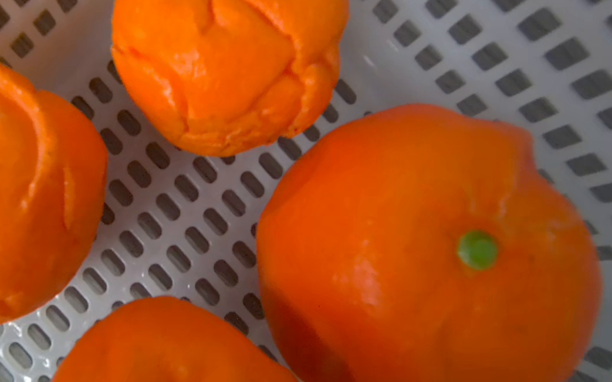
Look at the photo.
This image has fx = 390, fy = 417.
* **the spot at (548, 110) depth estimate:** 0.145 metres
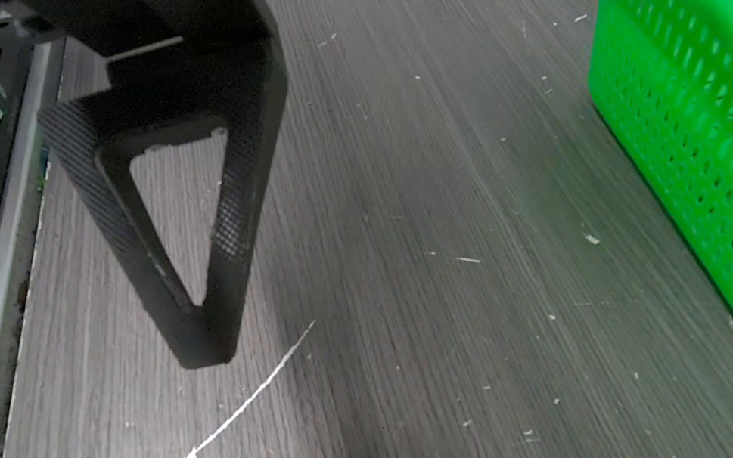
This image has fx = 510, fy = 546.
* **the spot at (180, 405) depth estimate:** 0.191 metres
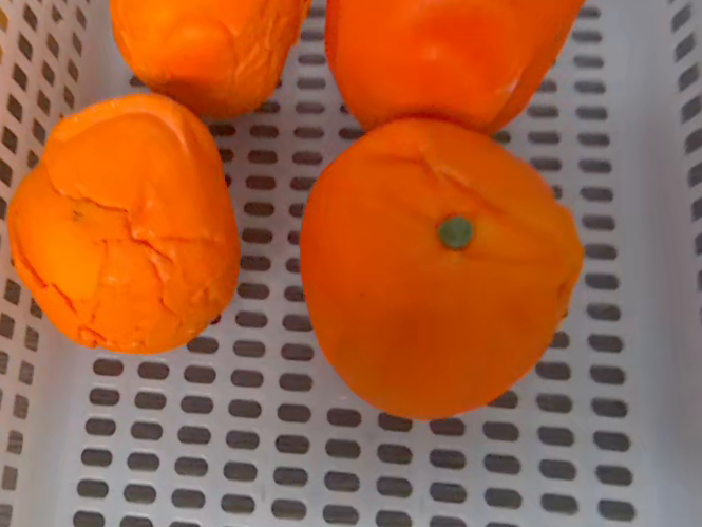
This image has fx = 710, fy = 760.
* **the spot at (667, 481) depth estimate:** 0.236 metres
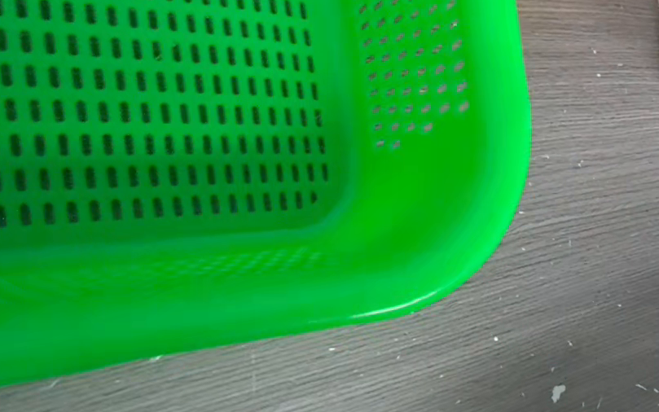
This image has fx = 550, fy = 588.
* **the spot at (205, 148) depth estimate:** 0.259 metres
